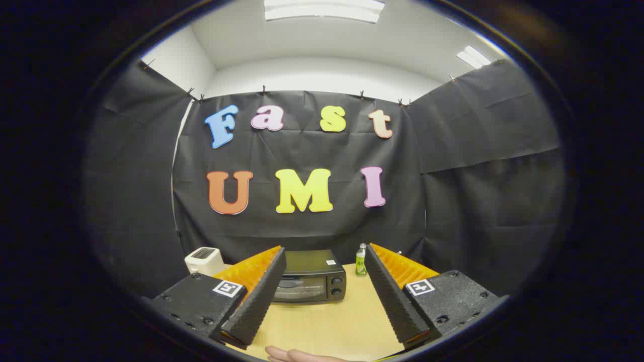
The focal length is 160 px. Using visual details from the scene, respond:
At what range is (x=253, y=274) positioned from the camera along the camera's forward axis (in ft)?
0.280

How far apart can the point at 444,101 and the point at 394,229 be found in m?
1.165

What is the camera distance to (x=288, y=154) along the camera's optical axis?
100.2 centimetres

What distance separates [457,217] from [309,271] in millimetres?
966

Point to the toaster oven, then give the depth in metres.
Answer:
[312,281], 0.422 metres

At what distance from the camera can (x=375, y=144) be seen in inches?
43.81

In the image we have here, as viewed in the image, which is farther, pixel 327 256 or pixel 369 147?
pixel 369 147

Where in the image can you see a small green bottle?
(361,261)

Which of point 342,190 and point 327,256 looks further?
point 342,190

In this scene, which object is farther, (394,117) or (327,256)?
(394,117)

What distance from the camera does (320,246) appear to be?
91.9 cm

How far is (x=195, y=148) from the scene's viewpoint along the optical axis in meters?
0.832

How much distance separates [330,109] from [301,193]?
2.468ft

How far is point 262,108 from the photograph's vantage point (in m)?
1.004

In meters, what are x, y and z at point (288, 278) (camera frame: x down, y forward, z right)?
(0.343, 0.414, -0.120)

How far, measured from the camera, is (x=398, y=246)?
991 mm

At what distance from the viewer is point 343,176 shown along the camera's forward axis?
1039mm

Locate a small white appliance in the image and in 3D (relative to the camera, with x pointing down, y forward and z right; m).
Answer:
(204, 260), at (0.367, 0.442, -0.509)

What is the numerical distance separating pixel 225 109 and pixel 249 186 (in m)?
0.741

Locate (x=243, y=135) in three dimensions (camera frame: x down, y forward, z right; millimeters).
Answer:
(-376, 950, -566)
